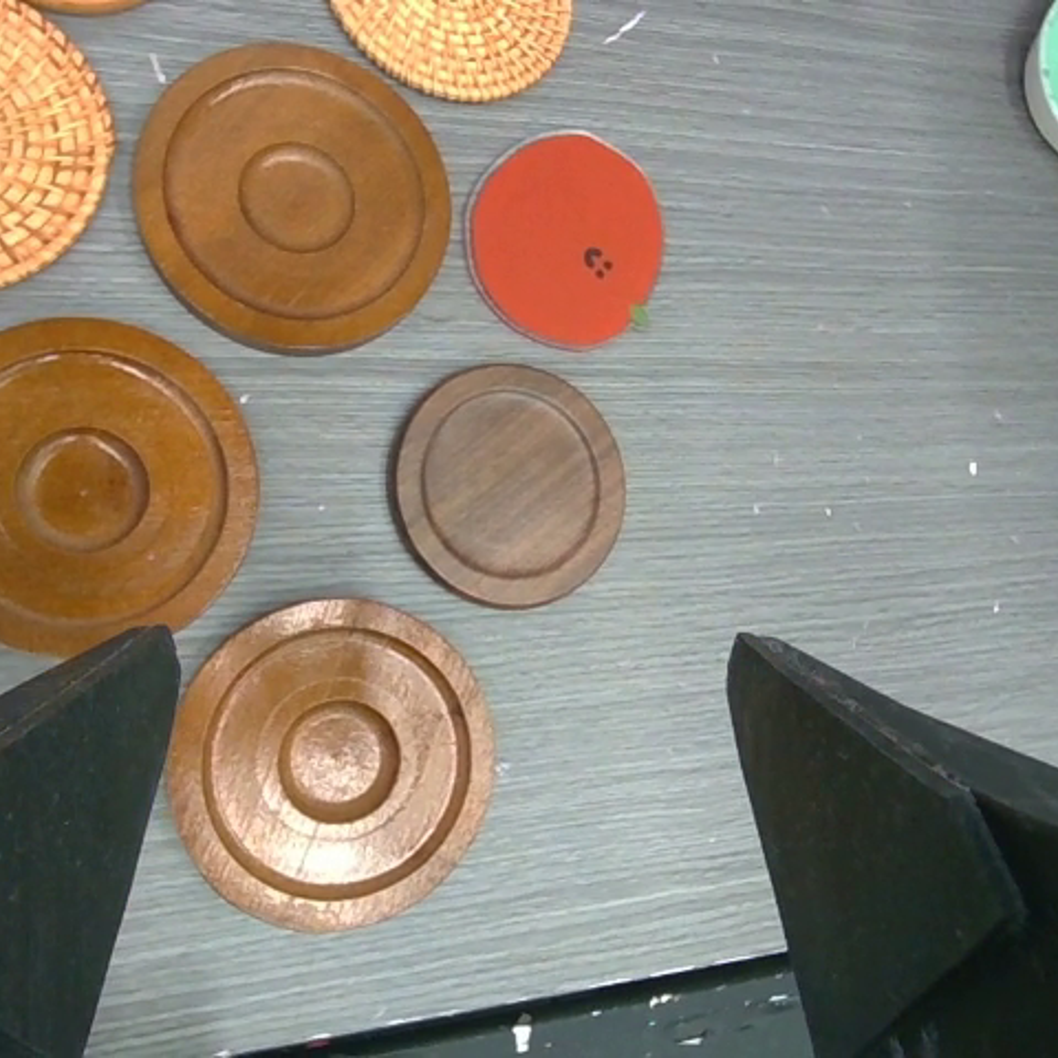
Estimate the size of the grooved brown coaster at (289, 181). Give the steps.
Real size ≈ 10.7 cm
Edges: (146, 126), (434, 270)
Apparent size = sqrt((434 - 146)^2 + (270 - 126)^2) = 322 px
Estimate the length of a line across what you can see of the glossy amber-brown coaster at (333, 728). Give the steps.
Real size ≈ 10.9 cm
Edges: (330, 600), (330, 931)
Apparent size = 931 - 600 = 331 px
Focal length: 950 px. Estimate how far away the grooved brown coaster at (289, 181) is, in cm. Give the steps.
Distance = focal length * real size / apparent size = 950 * 10.7 / 322 = 31.6 cm
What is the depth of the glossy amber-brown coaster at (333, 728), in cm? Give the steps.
Distance = focal length * real size / apparent size = 950 * 10.9 / 331 = 31.3 cm
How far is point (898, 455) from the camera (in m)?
0.406
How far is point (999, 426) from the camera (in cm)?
42.5
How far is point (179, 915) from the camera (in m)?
0.307
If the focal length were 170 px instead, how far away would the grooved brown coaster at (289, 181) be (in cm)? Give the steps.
Distance = focal length * real size / apparent size = 170 * 10.7 / 322 = 5.6 cm
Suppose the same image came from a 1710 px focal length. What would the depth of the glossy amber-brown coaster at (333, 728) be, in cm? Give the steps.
Distance = focal length * real size / apparent size = 1710 * 10.9 / 331 = 56.3 cm
